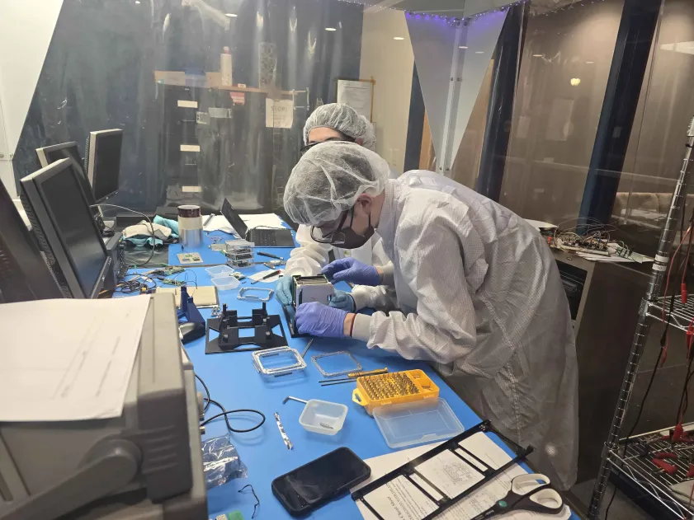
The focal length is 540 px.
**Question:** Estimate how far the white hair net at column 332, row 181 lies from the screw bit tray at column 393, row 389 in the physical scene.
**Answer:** 1.6 feet

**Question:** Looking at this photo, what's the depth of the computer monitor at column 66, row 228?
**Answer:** 3.7 feet

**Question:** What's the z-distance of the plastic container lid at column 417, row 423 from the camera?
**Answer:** 3.5 feet

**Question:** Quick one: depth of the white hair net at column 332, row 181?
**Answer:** 4.2 feet

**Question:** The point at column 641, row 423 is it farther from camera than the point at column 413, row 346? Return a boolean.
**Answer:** true

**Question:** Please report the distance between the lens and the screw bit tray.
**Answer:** 3.7 feet

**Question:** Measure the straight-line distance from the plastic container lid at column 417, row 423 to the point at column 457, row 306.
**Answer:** 0.9 feet

